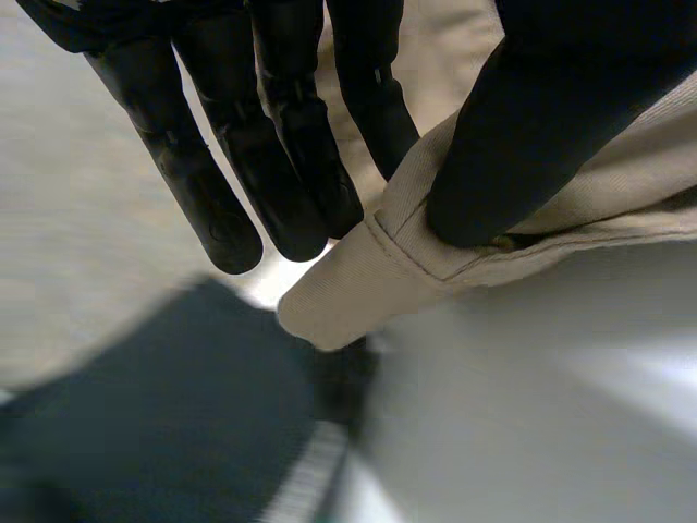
What's the distance to point <197, 256> from the camera position? Answer in inches. 21.2
please estimate depth for point <75, 282>
Answer in inches. 19.5
Estimate the camera's range to point <123, 277>. Answer in inches. 20.2
i need the depth for point <31, 203>
Answer in inches. 18.5
